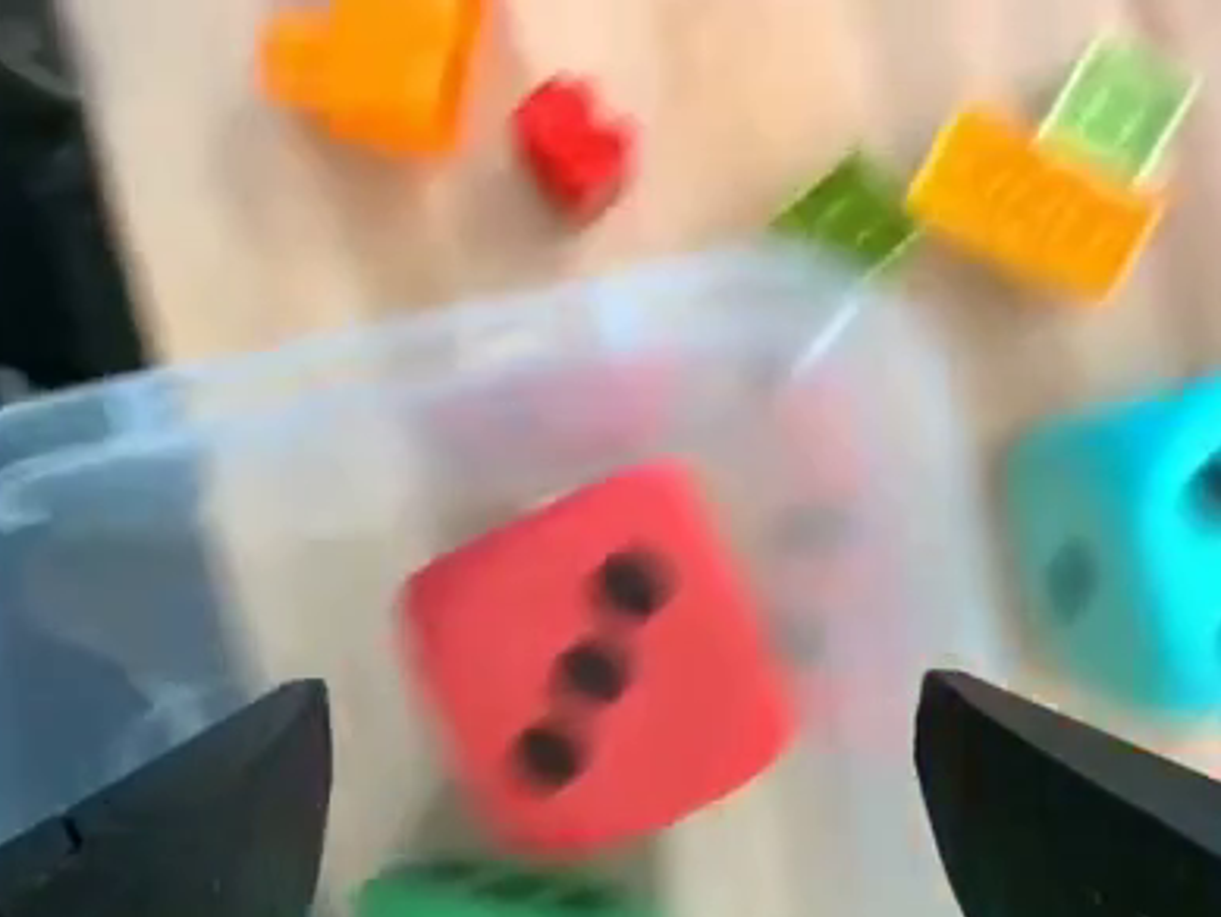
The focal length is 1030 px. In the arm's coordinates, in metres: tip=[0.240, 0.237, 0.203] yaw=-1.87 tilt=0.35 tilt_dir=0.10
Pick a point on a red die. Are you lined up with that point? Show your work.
Red die: at (604, 657)
Where the gripper would land: (673, 623)
Gap right in the image ≈ -0.016 m
Gap up in the image ≈ -0.008 m
Image right, in the arm's axes = (cos(yaw), sin(yaw)) = (cos(-1.87), sin(-1.87)) = (-0.295, -0.956)
Image up, in the arm's axes = (-sin(yaw), cos(yaw)) = (0.956, -0.295)
Move = gap right × image right + gap up × image up = -0.016 × (-0.295, -0.956) + (-0.008) × (0.956, -0.295) = (-0.003, 0.018) m
New position = tip + move = (0.240, 0.237) + (-0.003, 0.018) = (0.237, 0.255) m
Distance to move = √((-0.003)² + 0.018²) = 0.018 m
Lined up (within 0.02 m)? 0.018 < 0.02, so yes
